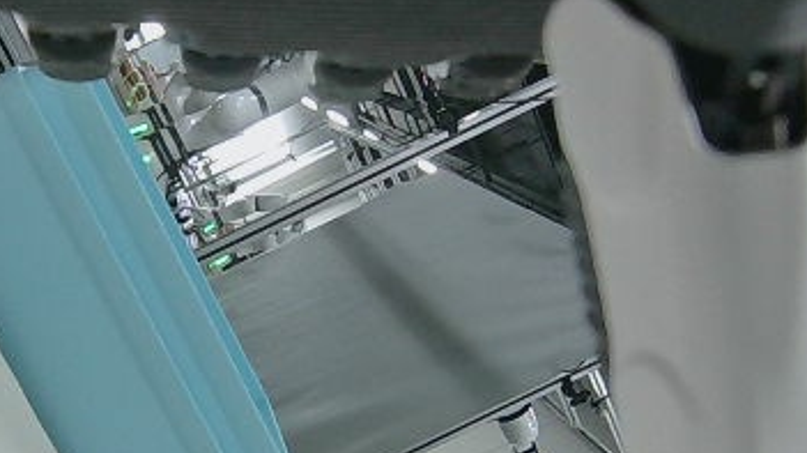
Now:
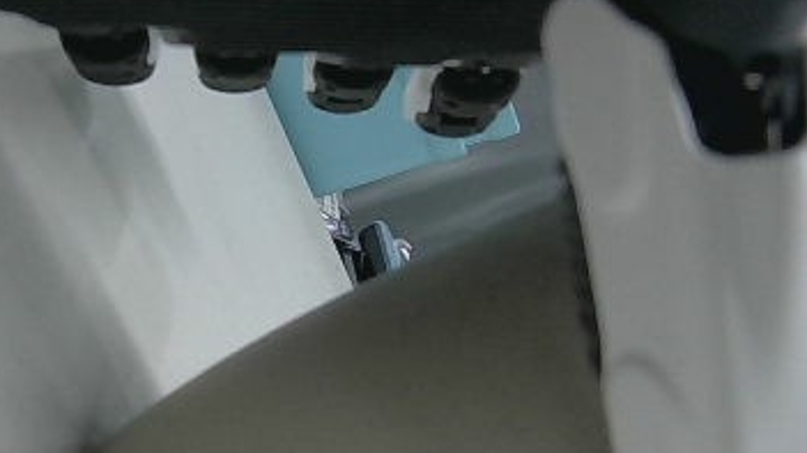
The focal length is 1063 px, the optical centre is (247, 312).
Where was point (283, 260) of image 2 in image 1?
out of view
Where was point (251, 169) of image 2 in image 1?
out of view
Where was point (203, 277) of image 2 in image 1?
out of view
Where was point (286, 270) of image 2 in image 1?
out of view
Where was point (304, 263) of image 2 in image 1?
out of view
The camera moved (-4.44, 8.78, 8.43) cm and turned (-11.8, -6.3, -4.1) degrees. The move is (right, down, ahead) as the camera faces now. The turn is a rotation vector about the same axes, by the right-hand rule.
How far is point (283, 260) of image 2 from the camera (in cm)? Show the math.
In image 1: out of view, so can't triangulate
Depth by eye ≈ 43.2 cm
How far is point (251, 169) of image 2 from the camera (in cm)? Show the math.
In image 1: out of view, so can't triangulate
Depth by eye ≈ 43.9 cm
